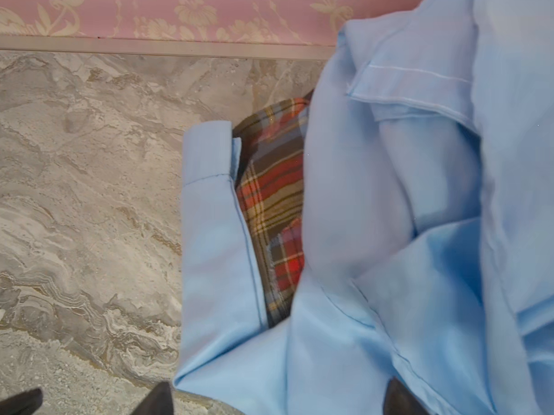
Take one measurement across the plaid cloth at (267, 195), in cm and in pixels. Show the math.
True size ≈ 15.6 cm
Endpoints: (264, 297), (271, 105)
Apparent size = √((271 - 264)² + (297 - 105)²) = 192 px
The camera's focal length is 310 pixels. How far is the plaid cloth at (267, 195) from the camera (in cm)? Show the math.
Distance = focal length × true size / apparent size = 310 × 15.6 / 192 = 25.2 cm
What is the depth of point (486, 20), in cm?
16.0
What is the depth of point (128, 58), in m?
0.394
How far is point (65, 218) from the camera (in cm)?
34.6
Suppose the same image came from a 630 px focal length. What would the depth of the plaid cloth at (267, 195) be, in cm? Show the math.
Distance = focal length × true size / apparent size = 630 × 15.6 / 192 = 51.2 cm
